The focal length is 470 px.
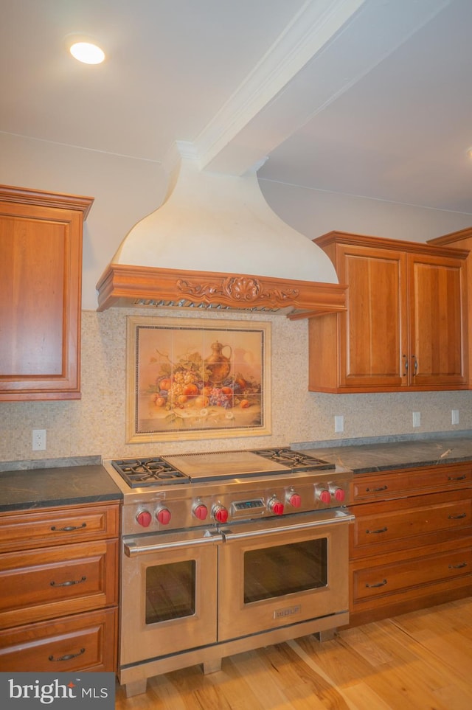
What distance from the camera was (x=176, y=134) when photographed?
99.1 inches

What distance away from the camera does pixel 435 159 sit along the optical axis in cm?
286

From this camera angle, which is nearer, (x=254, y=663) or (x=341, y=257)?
(x=254, y=663)

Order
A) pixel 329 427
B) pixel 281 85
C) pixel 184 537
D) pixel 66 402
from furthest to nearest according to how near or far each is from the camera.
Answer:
pixel 329 427
pixel 66 402
pixel 184 537
pixel 281 85

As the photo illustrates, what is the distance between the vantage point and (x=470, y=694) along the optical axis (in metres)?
2.12

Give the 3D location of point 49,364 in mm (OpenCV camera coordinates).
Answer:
(-886, 45, 2246)

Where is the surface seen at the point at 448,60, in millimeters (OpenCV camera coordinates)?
(854, -1188, 1909)

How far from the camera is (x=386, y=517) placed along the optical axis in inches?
106

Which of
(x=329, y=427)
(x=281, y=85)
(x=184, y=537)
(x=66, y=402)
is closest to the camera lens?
(x=281, y=85)

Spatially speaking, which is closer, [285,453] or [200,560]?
[200,560]

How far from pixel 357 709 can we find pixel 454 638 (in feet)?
2.77

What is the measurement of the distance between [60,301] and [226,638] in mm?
1780

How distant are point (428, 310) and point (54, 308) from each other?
240cm

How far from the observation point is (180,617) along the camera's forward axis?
7.13 feet

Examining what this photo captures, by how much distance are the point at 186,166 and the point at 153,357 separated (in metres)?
1.08

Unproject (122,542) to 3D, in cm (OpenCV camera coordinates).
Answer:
(-50, 83, 210)

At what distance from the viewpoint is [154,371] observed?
9.07 ft

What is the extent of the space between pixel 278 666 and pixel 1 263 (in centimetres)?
232

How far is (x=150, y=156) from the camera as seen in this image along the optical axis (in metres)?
2.78

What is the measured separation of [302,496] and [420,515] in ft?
2.84

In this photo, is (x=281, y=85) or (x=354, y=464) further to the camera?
(x=354, y=464)

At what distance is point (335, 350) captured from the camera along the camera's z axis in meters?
2.95

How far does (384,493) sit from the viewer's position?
2.70 metres
